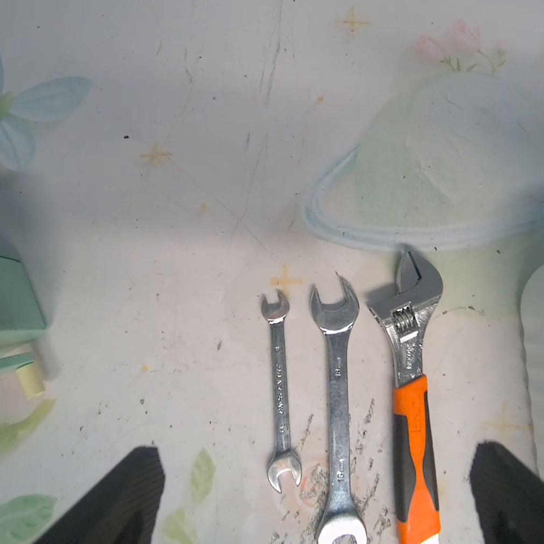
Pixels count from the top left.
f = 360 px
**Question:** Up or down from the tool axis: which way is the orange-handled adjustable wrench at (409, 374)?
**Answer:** down

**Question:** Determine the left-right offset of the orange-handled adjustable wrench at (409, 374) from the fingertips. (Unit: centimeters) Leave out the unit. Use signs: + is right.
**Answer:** 6.6

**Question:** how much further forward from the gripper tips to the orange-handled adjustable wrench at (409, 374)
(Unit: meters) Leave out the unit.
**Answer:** 0.124

